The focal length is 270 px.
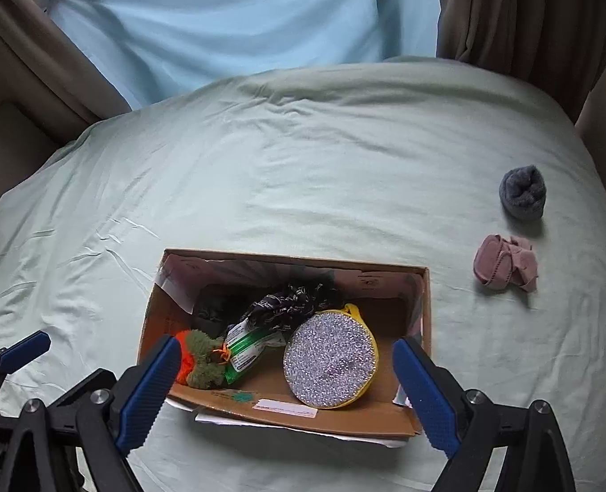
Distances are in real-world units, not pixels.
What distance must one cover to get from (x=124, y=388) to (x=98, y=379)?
0.051 m

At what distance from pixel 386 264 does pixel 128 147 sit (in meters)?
0.741

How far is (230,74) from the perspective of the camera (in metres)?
0.822

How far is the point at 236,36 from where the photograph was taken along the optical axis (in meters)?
0.687

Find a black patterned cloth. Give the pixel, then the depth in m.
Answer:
[288,305], 0.296 m

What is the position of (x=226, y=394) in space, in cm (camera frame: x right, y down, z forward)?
(-8.6, 17.1, 27.3)

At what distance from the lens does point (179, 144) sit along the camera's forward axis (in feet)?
1.858

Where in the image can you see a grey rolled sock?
(523,192)

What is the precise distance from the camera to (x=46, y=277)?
0.472 metres

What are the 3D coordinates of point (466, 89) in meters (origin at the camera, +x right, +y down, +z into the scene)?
(0.368, -0.350, 0.453)

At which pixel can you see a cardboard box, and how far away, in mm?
(146, 329), 271 mm

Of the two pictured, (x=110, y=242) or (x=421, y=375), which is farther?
(x=110, y=242)

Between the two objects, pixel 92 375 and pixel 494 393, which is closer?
pixel 92 375

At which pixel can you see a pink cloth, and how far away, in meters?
[506,267], 0.297 meters

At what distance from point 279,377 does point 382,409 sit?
0.131 meters

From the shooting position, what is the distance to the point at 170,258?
313 mm

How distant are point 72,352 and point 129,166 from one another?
47.4cm

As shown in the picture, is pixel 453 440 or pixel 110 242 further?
pixel 110 242

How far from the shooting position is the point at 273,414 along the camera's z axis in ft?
0.755

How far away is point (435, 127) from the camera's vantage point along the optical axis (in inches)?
17.83

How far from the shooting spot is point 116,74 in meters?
0.750

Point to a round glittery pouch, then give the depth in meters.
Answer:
(328, 363), 0.266 meters
